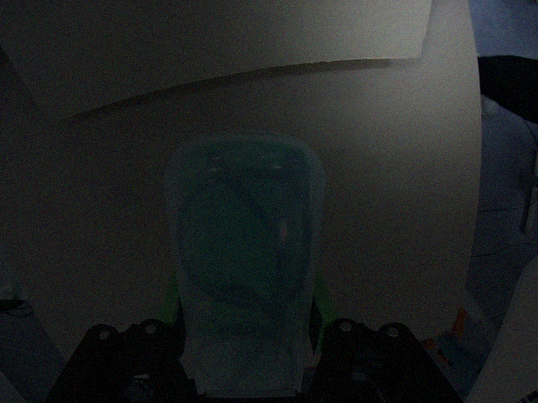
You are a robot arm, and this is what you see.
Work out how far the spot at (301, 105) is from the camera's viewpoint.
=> 25.6 centimeters
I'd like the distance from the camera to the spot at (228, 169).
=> 10.4 centimeters
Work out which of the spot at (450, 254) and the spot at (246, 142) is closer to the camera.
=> the spot at (246, 142)
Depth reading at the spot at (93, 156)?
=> 26.3 centimeters
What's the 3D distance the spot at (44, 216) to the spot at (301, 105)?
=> 30.6 centimeters
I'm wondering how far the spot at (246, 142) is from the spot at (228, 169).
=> 1.1 centimeters
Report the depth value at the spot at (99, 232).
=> 29.2 centimeters
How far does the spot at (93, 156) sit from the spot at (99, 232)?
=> 8.4 centimeters
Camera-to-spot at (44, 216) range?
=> 28.3 centimeters
